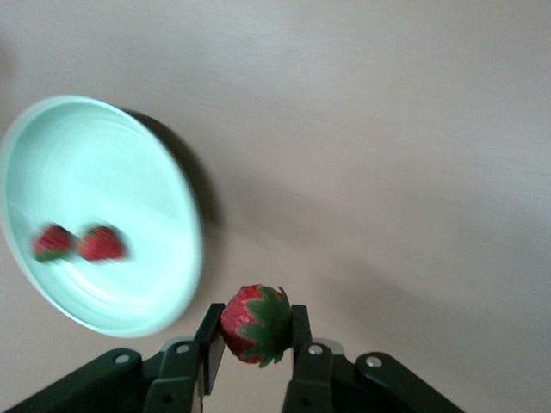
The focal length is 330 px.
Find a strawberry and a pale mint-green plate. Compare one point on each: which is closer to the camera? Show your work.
Strawberry: at (255, 318), depth: about 13.3 cm
Pale mint-green plate: at (83, 165), depth: about 28.4 cm
Compare the depths: 13.3 < 28.4
Closer to the camera: strawberry
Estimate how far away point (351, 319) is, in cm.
24.6
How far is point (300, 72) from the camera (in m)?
0.217
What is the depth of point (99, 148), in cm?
27.3
